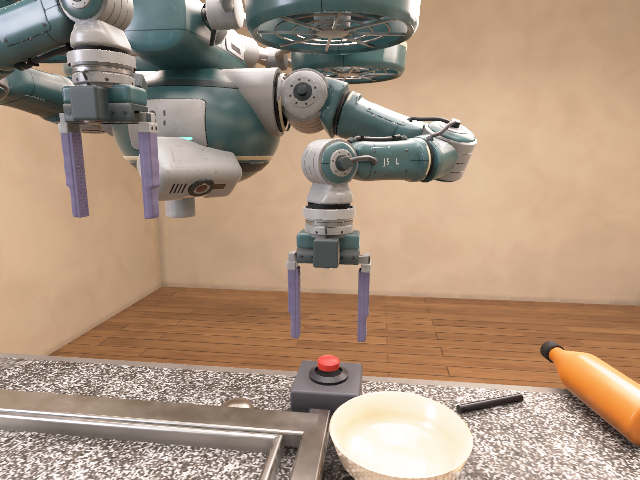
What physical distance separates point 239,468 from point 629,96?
4.082 meters

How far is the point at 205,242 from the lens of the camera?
4108mm

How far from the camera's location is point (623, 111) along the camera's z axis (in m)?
3.450

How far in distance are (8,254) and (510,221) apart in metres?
3.573

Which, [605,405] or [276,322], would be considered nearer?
[605,405]

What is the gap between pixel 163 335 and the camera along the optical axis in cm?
309.6

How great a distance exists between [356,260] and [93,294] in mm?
3172

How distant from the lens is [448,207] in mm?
3760

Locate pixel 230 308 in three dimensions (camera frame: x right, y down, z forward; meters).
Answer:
(-0.737, 0.564, 3.641)

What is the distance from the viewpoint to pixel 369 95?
3675mm

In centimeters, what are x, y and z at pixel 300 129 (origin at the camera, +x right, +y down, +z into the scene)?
(-3.3, -19.0, 75.9)

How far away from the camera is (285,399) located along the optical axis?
624 millimetres

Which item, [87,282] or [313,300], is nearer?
[87,282]

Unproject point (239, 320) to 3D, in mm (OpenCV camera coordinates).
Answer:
(-615, 615, 3376)

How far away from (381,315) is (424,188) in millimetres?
1142

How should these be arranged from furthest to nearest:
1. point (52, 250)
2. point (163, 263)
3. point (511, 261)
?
point (163, 263), point (511, 261), point (52, 250)

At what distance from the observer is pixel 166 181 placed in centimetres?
61.6

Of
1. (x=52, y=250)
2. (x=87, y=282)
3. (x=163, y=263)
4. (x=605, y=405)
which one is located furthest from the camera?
(x=163, y=263)

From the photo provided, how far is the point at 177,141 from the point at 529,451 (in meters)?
0.613

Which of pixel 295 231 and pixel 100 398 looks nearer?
pixel 100 398

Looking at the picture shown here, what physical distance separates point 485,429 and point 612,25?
3.914 metres

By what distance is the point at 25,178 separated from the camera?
2.577 metres

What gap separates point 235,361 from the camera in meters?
2.705
